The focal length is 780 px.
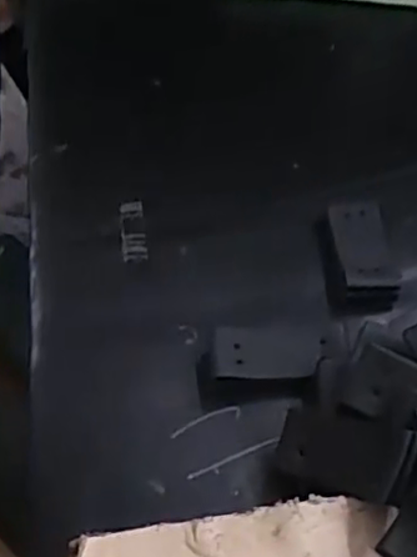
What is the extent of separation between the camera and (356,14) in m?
0.58

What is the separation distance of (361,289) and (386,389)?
8.3cm

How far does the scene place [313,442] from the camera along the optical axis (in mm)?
300

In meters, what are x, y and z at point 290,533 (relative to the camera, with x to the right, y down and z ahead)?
(0.029, 0.090, 0.264)

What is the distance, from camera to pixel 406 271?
0.38 meters

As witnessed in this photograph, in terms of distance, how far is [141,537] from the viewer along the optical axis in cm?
26.6

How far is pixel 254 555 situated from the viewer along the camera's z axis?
26.1 centimetres

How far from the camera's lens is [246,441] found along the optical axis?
1.059 ft

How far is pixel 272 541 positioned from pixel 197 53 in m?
0.47

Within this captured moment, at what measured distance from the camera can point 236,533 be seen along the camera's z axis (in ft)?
0.87

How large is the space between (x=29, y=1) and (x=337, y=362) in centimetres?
43.4

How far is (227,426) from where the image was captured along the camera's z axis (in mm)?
328

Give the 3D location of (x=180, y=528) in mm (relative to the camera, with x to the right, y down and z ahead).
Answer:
(-10, 89, 268)

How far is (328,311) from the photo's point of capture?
1.194 ft

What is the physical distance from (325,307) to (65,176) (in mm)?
178

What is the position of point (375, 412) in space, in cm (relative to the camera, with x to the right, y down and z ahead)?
(6.4, 5.2, 29.4)

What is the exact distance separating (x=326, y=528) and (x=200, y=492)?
6.1 centimetres
